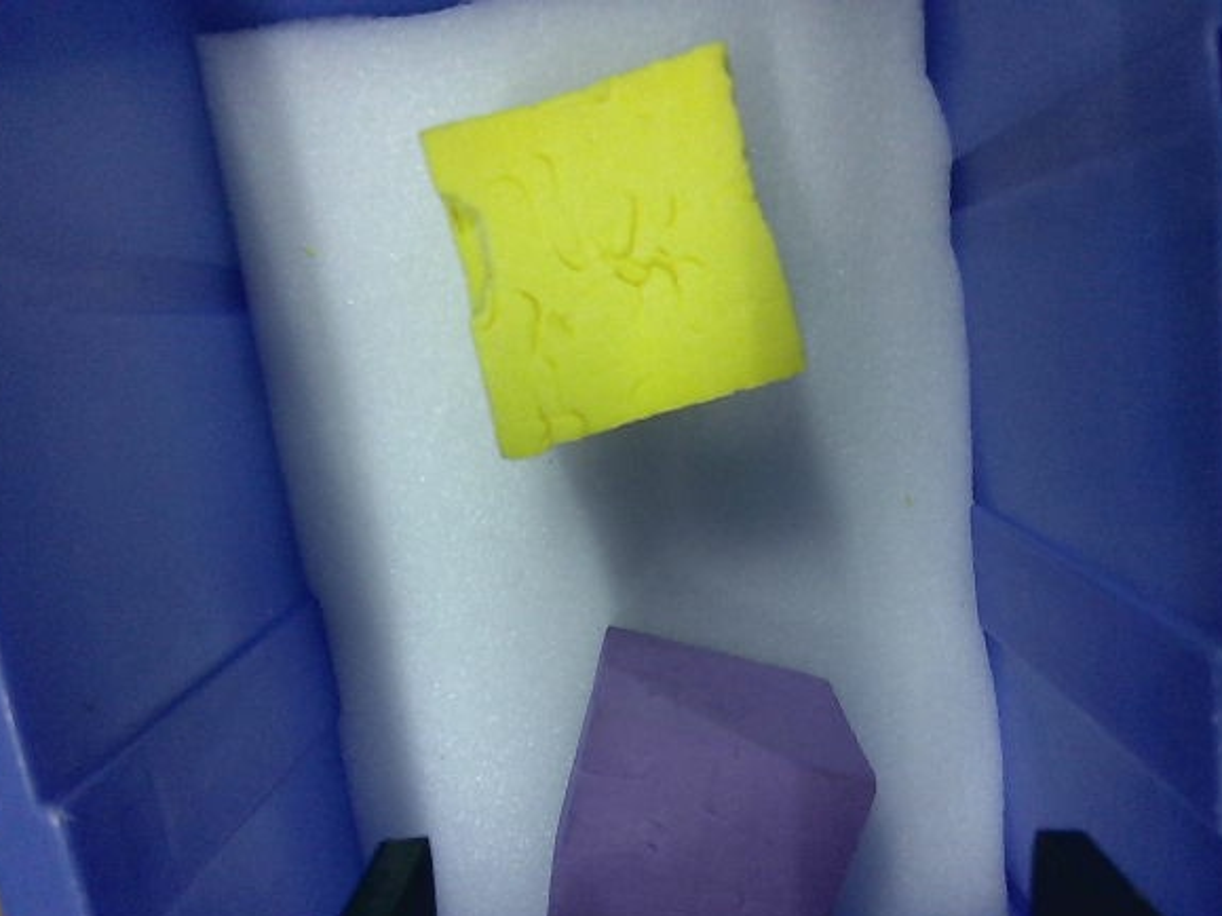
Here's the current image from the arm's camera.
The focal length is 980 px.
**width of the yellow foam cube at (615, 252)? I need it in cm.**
5.4 cm

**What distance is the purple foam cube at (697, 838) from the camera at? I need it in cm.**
19.8 cm

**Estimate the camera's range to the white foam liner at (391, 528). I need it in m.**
0.244 m

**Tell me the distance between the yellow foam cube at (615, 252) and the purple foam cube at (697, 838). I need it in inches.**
4.6 in

